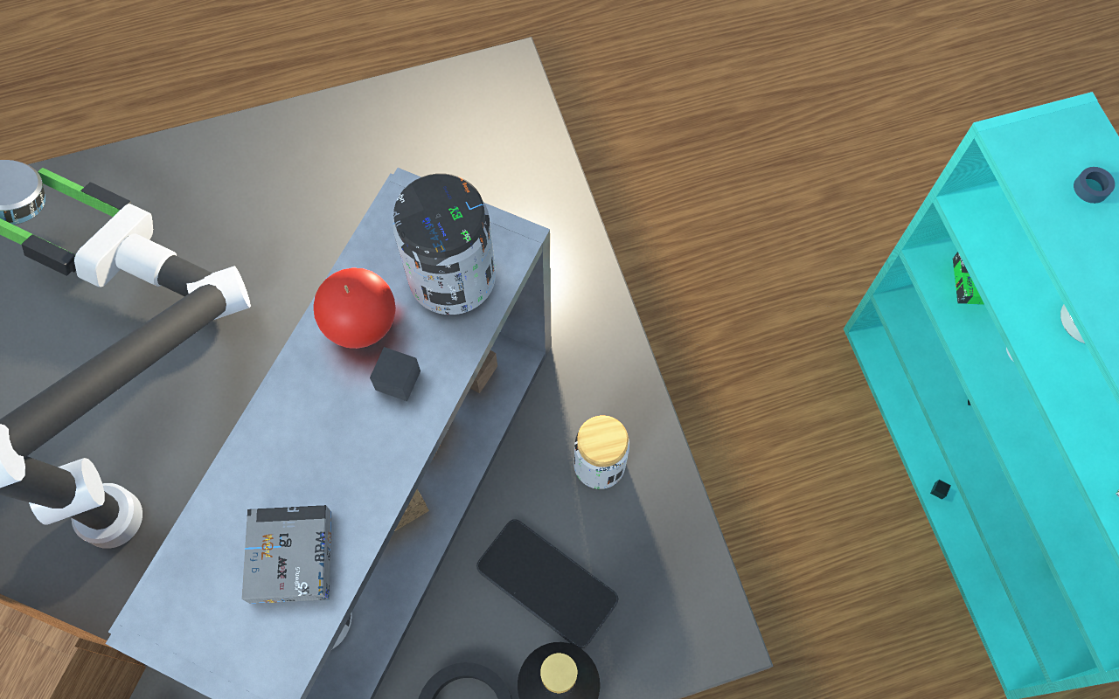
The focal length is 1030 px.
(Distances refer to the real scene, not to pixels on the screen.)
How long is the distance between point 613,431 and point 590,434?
0.03m

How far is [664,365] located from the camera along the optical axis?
2.15m

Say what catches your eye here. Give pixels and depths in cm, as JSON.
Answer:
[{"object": "block", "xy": [395, 374], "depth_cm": 91.0}, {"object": "jar", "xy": [445, 243], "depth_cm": 85.5}]

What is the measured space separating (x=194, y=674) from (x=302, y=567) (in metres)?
0.12

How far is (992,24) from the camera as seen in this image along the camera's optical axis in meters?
2.50

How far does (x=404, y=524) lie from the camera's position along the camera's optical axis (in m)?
1.16

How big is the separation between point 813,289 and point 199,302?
4.673 feet

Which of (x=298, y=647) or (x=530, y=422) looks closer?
(x=298, y=647)

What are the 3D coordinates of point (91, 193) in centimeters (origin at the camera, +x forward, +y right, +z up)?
(126.7, -57.8, 19.3)

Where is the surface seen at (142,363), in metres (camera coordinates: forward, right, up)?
(1.070, -0.436, -0.015)

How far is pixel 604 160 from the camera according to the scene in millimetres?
2349

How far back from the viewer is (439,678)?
109.7cm

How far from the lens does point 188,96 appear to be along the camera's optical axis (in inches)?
95.08

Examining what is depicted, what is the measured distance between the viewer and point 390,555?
45.48 inches

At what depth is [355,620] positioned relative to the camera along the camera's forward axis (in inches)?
44.37

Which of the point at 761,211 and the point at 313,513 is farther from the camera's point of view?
the point at 761,211

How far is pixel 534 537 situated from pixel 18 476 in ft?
1.75

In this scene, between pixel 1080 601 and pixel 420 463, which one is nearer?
pixel 420 463
